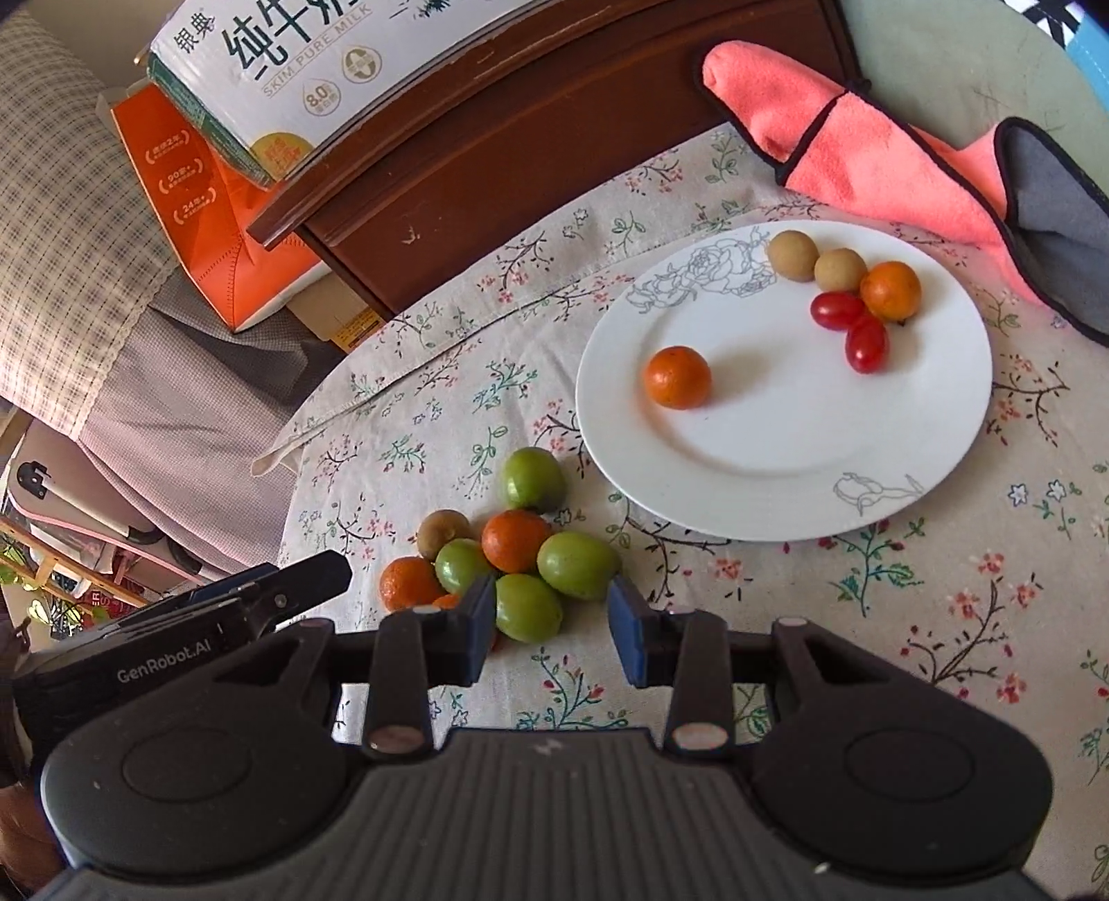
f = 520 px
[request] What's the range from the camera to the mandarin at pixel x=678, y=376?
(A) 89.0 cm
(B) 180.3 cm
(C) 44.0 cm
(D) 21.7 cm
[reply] (D)
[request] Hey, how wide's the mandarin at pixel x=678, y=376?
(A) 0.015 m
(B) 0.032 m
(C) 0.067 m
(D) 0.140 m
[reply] (B)
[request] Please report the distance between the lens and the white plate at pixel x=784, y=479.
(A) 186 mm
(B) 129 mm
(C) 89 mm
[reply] (A)
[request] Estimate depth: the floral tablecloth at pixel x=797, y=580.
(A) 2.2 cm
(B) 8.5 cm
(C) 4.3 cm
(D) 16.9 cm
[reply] (D)
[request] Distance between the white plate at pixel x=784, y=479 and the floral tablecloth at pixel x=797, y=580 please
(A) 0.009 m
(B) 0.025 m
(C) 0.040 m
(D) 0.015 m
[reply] (C)
